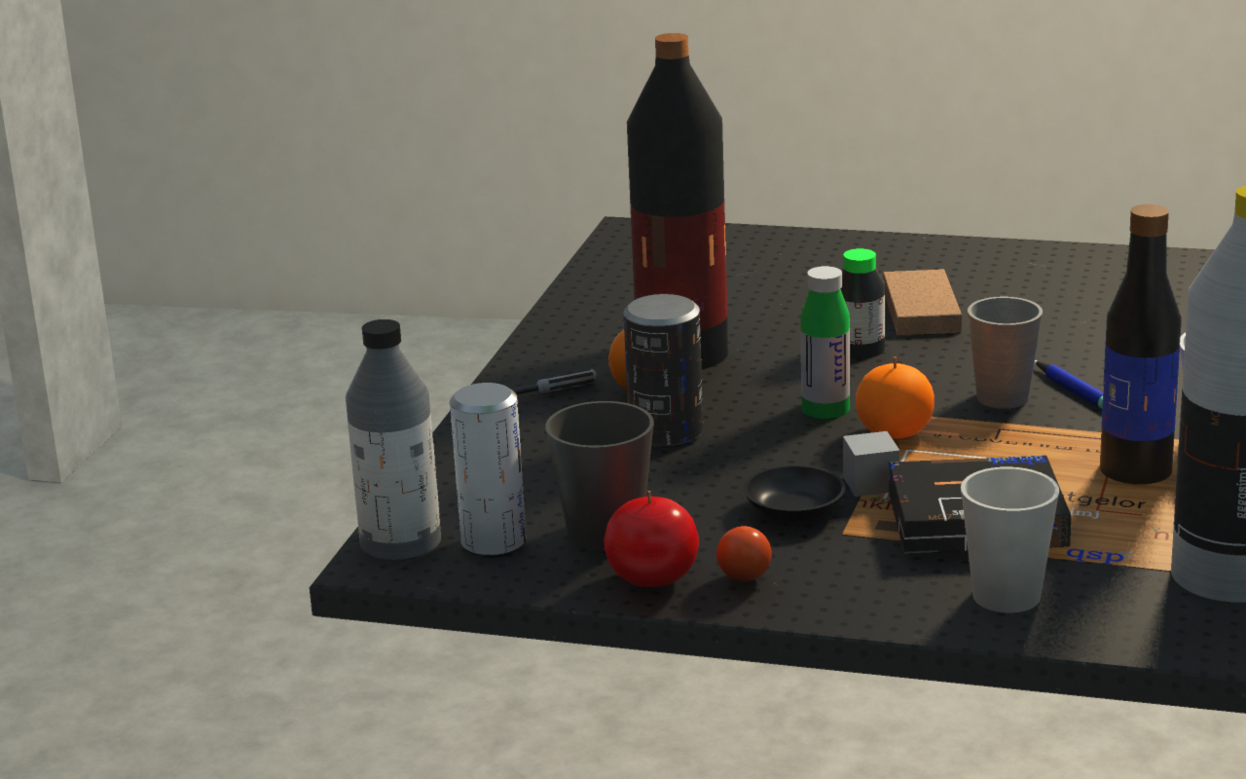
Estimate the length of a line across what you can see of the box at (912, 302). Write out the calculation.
Physical span ≈ 6.6 cm
Endpoints: (888, 304), (956, 300)
Span in the image = √((956 - 888)² + (304 - 300)²) = 68 px
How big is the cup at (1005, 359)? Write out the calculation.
Physical span ≈ 10.2 cm
Endpoints: (1005, 297), (1005, 408)
Span in the image = 408 - 297 = 111 px
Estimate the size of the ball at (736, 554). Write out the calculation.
Physical span ≈ 4.2 cm
Endpoints: (716, 554), (771, 554)
Span in the image = 771 - 716 = 55 px
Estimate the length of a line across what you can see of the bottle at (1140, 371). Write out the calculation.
Physical span ≈ 23.6 cm
Endpoints: (1134, 483), (1150, 205)
Span in the image = √((1150 - 1134)² + (483 - 205)²) = 278 px
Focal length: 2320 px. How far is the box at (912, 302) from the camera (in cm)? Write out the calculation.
Depth = focal length · physical span / span in the image = 2320 · 6.6 / 68 = 225.2 cm
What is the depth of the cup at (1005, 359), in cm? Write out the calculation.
Depth = focal length · physical span / span in the image = 2320 · 10.2 / 111 = 213.2 cm
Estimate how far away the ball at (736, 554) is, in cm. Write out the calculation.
Depth = focal length · physical span / span in the image = 2320 · 4.2 / 55 = 177.2 cm
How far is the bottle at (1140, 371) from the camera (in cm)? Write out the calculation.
Depth = focal length · physical span / span in the image = 2320 · 23.6 / 278 = 196.9 cm
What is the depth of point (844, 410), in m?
2.077
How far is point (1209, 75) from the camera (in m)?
4.149
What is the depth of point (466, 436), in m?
1.815
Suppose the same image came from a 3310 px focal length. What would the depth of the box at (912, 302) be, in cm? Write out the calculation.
Depth = focal length · physical span / span in the image = 3310 · 6.6 / 68 = 321.3 cm
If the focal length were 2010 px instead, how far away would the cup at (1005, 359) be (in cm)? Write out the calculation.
Depth = focal length · physical span / span in the image = 2010 · 10.2 / 111 = 184.7 cm
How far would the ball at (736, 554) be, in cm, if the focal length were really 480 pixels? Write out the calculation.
Depth = focal length · physical span / span in the image = 480 · 4.2 / 55 = 36.7 cm
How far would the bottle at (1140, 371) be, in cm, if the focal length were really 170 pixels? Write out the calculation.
Depth = focal length · physical span / span in the image = 170 · 23.6 / 278 = 14.4 cm
